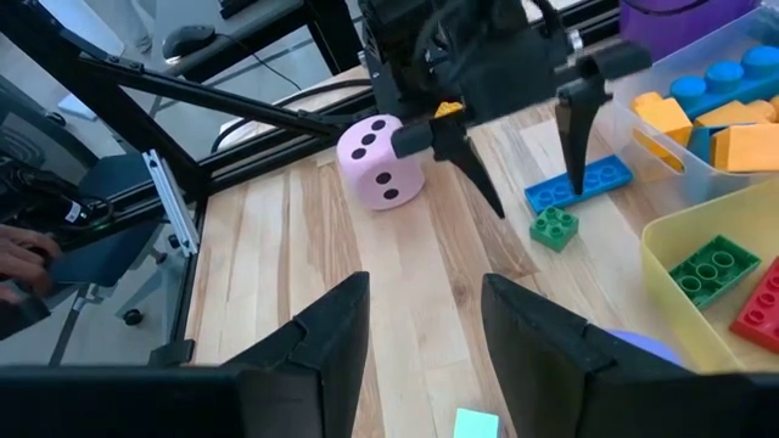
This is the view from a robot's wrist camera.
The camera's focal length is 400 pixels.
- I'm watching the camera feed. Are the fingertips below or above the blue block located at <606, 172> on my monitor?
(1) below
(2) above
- (1)
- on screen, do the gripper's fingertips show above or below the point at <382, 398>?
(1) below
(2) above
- (2)
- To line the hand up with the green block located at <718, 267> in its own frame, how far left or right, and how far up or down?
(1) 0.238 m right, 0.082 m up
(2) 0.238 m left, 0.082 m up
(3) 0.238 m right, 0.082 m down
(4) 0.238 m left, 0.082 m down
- (3)
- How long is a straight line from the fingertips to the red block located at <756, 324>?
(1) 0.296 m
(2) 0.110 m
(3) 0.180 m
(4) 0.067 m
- (1)
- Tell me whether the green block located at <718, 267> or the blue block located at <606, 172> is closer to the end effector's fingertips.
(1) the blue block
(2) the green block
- (2)
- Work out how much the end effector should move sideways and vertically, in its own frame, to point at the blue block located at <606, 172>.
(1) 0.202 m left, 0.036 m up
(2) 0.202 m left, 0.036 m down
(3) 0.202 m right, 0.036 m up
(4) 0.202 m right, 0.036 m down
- (4)
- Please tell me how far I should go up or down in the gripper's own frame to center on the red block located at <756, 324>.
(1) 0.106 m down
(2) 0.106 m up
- (1)
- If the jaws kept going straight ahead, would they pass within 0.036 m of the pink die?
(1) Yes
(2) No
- (2)
